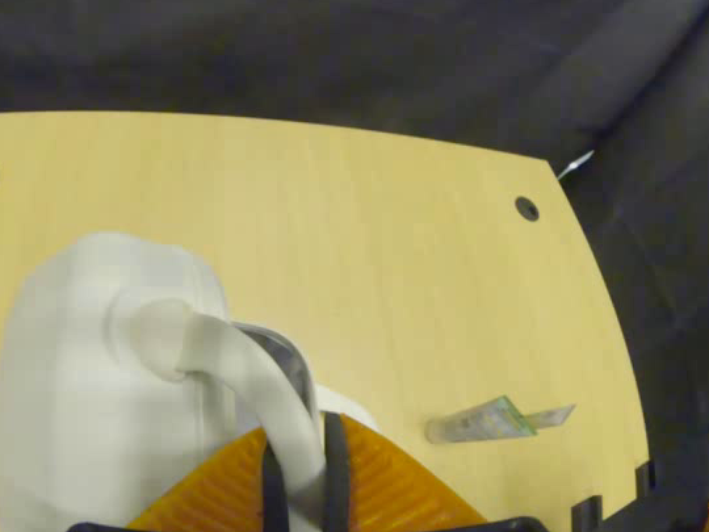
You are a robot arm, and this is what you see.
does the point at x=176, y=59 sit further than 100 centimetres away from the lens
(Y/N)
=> N
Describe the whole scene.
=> A light wooden table with a curved edge stands against dark fabric. On the left is a large white object with a curved, pale tube-like part reaching down between orange ribbed gripper fingers. A small, mostly grey and green item sits on the right side of the table, and a round dark spot is near the far corner.
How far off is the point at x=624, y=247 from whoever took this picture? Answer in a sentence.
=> Its depth is about 115.1 centimetres.
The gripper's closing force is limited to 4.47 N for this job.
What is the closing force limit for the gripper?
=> 4.47 N
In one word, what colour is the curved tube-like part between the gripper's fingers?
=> White
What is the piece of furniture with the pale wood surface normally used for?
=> Putting things on
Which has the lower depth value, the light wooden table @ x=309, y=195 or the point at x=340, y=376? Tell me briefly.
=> The point at x=340, y=376.
